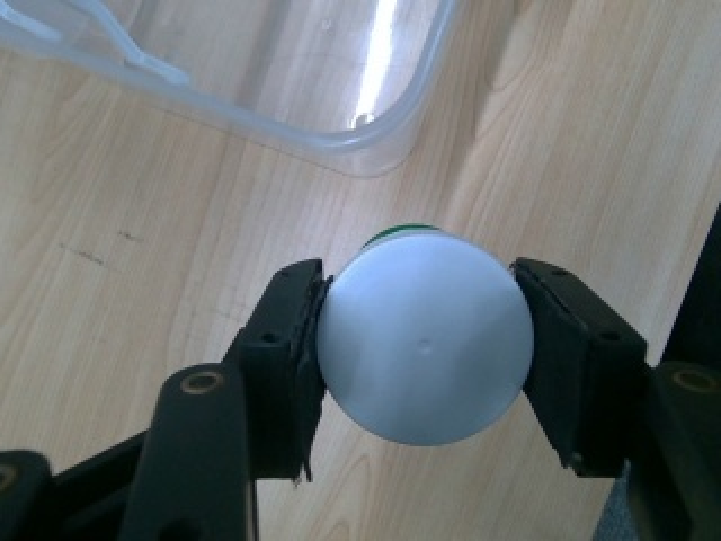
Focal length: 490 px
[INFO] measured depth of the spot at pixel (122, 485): 3 inches.
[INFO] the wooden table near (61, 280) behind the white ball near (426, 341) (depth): 8 inches.
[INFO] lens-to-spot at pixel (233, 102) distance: 11 inches.
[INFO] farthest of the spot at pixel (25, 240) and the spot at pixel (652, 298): The spot at pixel (25, 240).
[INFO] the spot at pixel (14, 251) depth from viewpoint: 11 inches.
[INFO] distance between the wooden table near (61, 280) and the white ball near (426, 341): 11 inches.
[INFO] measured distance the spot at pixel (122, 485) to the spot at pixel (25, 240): 11 inches.
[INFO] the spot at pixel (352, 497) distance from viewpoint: 11 inches.
